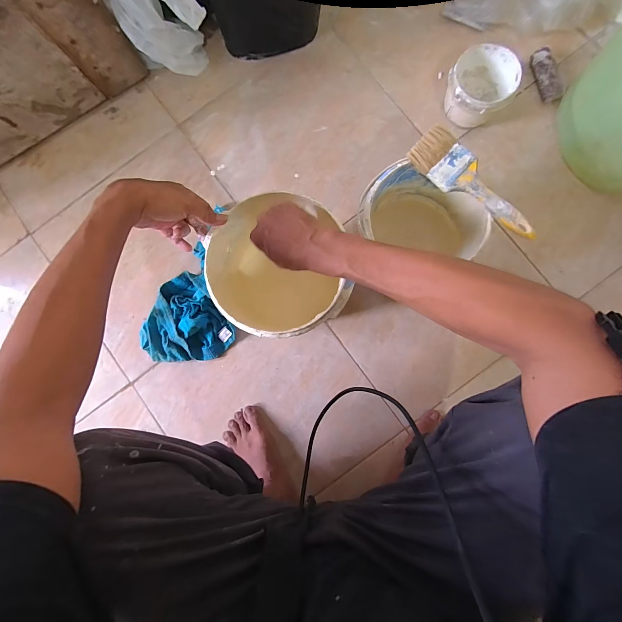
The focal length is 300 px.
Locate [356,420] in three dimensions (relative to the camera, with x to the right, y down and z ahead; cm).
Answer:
(8.8, 21.1, 58.5)

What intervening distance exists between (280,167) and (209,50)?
0.304 metres

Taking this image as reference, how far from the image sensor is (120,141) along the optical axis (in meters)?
0.641

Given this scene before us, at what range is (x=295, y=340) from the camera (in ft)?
1.976

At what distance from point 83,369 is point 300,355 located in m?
0.378

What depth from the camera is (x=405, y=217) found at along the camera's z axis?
0.572 metres

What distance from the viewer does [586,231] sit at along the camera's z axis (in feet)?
1.897

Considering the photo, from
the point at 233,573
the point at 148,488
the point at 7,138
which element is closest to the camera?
the point at 148,488

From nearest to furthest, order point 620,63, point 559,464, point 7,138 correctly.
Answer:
point 559,464
point 620,63
point 7,138

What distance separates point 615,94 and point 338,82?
46.5cm

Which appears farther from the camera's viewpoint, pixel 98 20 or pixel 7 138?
pixel 7 138

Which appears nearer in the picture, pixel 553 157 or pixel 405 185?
pixel 405 185

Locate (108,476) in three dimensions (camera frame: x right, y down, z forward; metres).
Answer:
(-0.163, 0.134, 0.245)

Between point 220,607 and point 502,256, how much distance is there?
686 mm

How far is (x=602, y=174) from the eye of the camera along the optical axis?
1.810 feet

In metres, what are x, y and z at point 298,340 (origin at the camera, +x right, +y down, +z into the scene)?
(-0.025, 0.058, 0.603)

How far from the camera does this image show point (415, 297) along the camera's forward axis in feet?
0.956

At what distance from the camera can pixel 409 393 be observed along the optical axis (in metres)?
0.577

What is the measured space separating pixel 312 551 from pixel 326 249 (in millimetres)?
333

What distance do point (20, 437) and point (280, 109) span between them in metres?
0.675

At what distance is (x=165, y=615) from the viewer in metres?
0.270

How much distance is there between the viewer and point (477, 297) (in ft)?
0.816

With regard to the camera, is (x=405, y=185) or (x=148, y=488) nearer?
(x=148, y=488)
